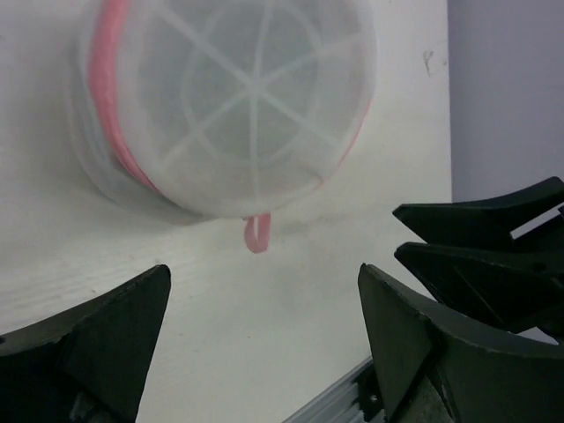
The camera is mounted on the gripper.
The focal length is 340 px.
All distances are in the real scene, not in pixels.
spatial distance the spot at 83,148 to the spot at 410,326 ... 9.1 inches
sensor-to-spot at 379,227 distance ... 19.4 inches
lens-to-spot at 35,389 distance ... 2.6 inches
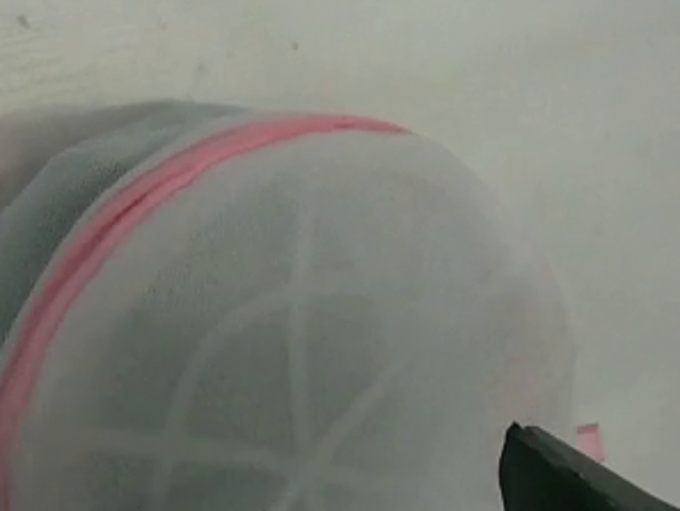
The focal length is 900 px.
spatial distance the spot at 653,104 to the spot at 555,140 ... 3.5 inches
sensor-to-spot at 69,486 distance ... 5.6 inches
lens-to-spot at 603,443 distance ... 18.9 inches
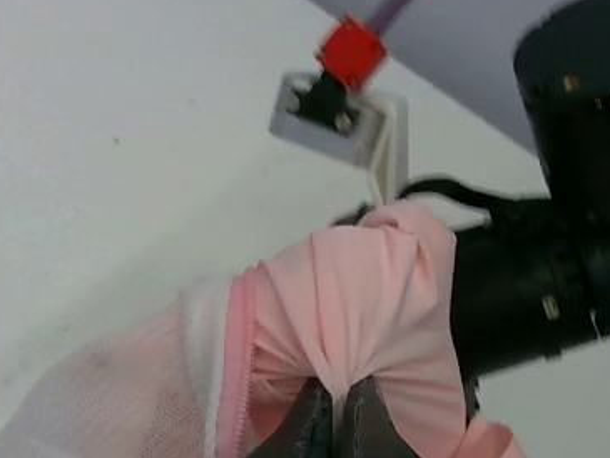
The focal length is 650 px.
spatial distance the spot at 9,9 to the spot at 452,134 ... 15.5 inches
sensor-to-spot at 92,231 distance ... 18.1 inches
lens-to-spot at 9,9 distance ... 22.8 inches
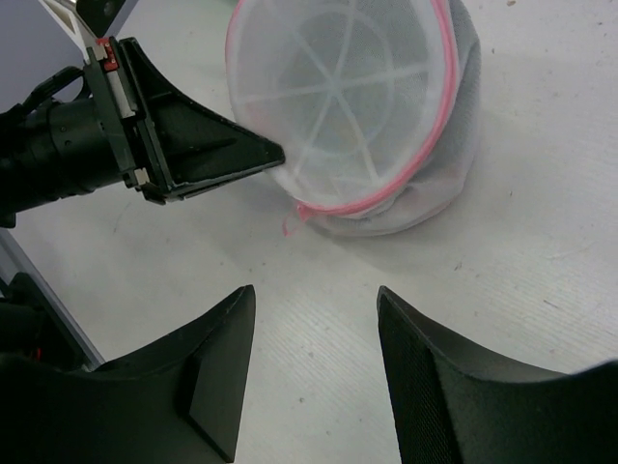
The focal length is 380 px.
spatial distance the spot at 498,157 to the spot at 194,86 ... 14.9 inches
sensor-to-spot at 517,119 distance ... 11.5 inches
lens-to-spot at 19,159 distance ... 8.9 inches
